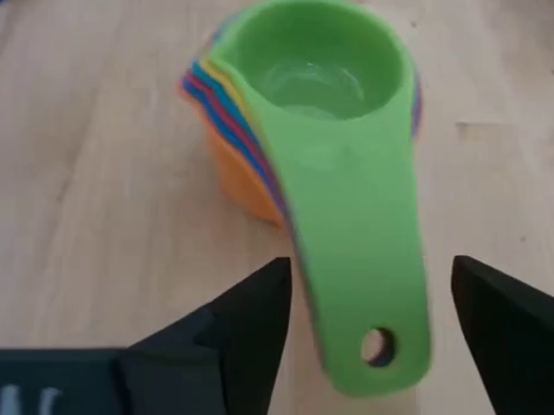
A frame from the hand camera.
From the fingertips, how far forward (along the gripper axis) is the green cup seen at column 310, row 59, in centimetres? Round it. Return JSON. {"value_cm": 5}
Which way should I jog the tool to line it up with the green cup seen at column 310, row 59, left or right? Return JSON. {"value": "left"}
